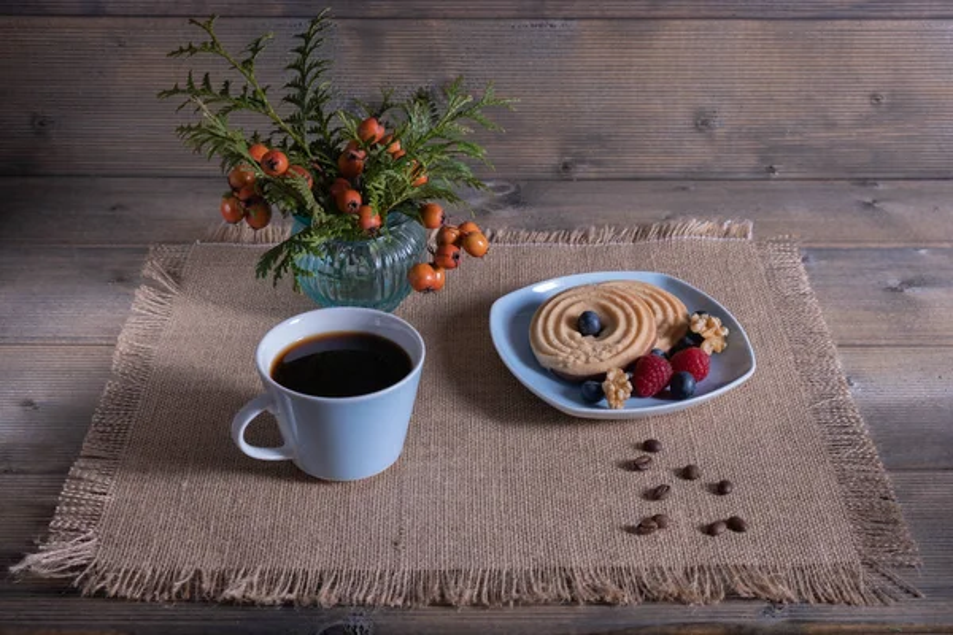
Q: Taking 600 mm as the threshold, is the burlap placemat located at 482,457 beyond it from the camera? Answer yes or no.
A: Yes.
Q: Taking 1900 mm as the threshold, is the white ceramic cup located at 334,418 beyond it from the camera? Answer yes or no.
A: No.
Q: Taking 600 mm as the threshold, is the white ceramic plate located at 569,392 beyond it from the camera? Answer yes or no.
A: Yes.
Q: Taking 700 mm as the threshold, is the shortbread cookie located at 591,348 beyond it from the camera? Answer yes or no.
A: Yes.
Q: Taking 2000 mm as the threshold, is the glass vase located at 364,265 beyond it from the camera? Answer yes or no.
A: No.
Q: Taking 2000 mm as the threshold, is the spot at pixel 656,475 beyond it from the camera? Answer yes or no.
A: No.
